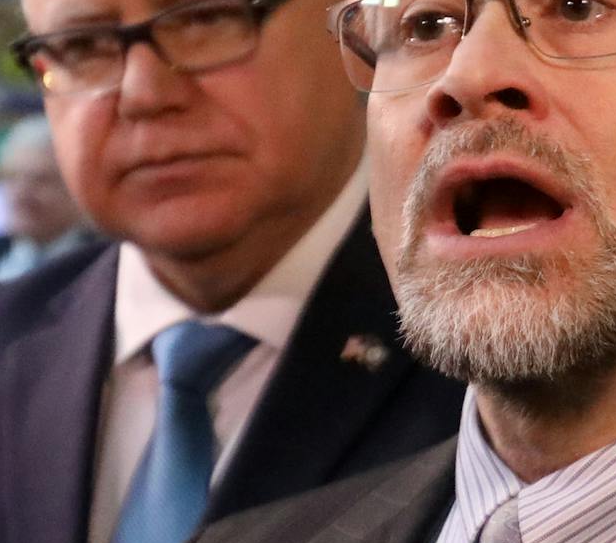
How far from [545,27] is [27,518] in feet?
2.82

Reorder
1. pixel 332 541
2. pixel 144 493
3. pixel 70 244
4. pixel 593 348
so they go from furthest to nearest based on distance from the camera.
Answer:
1. pixel 70 244
2. pixel 144 493
3. pixel 332 541
4. pixel 593 348

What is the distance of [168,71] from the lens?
2071mm

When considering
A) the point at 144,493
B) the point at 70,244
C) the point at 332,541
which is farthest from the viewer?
the point at 70,244

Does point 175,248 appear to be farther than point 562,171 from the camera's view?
Yes

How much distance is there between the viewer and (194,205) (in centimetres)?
204

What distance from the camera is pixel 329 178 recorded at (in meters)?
2.15

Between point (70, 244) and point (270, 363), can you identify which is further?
point (70, 244)

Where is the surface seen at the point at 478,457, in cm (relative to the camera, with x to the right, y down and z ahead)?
(14, 15, 157)

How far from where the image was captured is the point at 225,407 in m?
2.09

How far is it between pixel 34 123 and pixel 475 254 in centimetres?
542

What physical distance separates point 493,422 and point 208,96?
655mm

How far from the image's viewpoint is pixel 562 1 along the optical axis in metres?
1.49

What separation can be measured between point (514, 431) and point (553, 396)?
7 cm

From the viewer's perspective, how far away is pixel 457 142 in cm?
147

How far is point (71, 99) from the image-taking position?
213cm

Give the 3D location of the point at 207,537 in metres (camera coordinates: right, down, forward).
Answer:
(-0.10, 0.25, 1.79)

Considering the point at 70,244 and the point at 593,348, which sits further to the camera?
the point at 70,244

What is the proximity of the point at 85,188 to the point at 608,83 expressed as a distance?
798mm

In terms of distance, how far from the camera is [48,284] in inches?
93.1

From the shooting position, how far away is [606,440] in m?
1.50

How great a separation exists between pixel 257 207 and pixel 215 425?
0.24 meters

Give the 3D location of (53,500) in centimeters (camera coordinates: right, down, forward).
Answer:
(-27, 25, 203)
